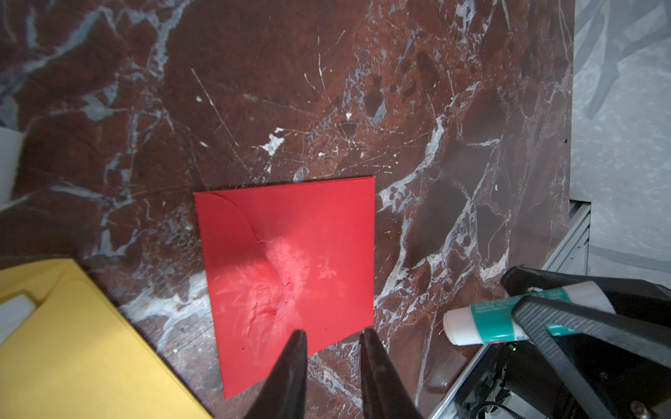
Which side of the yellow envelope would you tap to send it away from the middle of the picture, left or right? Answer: right
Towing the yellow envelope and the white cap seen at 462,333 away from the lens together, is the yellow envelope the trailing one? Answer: yes
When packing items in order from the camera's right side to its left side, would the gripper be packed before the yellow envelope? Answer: yes
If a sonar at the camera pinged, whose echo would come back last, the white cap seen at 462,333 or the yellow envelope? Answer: the white cap
